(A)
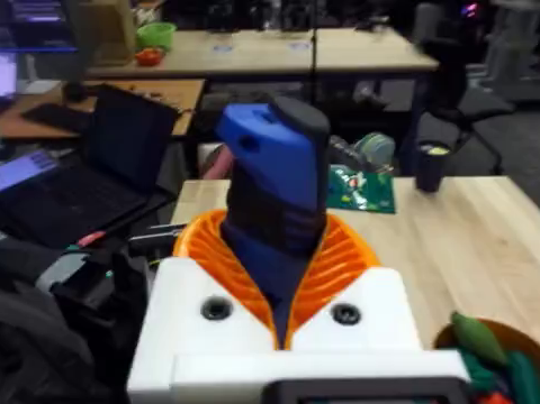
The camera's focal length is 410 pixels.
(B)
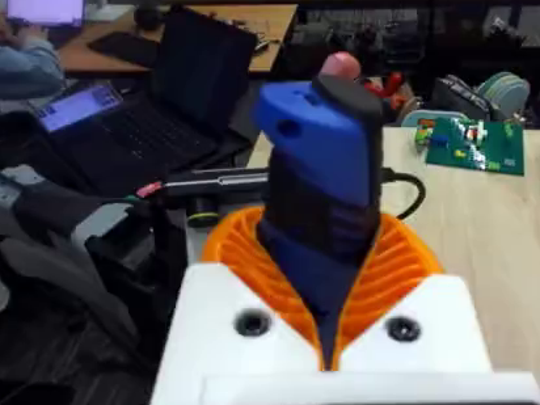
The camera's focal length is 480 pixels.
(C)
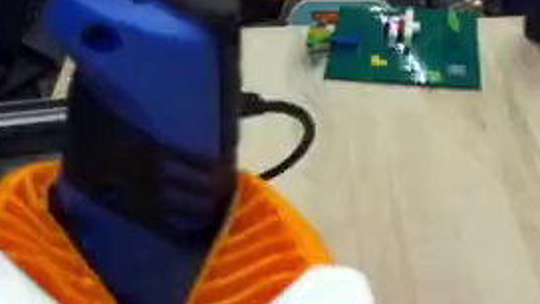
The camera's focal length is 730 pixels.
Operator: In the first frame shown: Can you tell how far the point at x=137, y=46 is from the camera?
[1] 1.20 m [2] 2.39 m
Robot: 2
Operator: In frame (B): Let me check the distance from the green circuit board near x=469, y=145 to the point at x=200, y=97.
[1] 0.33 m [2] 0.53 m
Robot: 2
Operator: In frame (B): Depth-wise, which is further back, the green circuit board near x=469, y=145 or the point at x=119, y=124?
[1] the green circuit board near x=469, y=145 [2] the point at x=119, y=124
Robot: 2
